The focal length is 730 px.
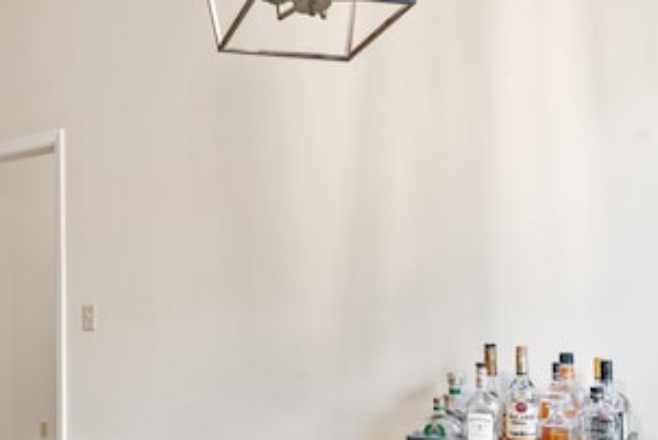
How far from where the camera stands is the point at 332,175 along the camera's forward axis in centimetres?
270

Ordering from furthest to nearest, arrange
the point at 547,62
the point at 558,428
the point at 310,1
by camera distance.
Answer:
1. the point at 547,62
2. the point at 558,428
3. the point at 310,1

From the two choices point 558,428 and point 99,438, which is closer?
point 558,428

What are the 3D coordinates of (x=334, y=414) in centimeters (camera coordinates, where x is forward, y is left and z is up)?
(261, -2, -70)

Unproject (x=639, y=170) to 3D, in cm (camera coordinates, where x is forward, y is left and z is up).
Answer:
(230, -86, 12)

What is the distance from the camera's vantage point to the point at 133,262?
306 centimetres

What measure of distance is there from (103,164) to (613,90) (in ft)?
6.53

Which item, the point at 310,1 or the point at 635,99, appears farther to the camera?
the point at 635,99

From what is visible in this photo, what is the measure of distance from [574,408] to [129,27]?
7.57ft

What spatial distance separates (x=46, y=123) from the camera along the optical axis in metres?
3.39

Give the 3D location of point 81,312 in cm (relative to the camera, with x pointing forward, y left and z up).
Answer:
(317, 112, -42)

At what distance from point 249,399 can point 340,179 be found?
899 mm

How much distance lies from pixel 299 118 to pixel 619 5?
3.41 feet

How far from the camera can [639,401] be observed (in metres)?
2.21

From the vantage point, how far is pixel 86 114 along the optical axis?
10.7 feet

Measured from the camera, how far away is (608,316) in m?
2.27

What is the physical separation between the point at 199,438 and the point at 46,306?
2164 mm

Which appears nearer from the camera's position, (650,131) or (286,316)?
(650,131)

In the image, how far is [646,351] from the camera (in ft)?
7.29

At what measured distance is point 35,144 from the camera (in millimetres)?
3401

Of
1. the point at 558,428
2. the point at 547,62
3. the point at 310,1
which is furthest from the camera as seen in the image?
the point at 547,62

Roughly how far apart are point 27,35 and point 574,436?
2.97 meters

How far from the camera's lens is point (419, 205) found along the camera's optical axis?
2.56m
